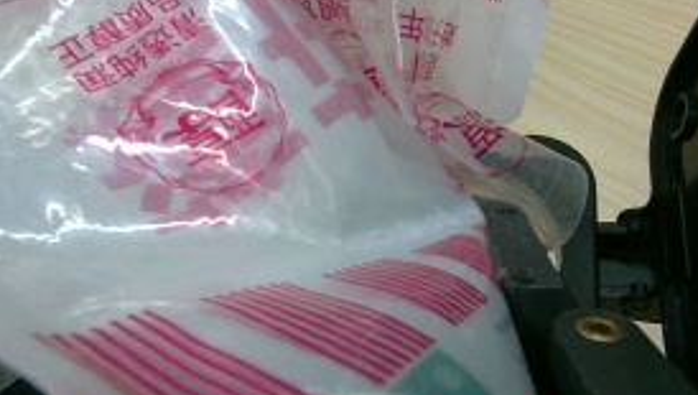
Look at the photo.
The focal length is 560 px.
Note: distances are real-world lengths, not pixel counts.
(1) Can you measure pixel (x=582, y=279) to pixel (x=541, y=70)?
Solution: Around 19.4 centimetres.
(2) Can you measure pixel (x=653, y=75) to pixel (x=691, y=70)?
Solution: Around 15.7 centimetres.
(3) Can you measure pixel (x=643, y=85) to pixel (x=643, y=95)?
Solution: Around 0.6 centimetres.
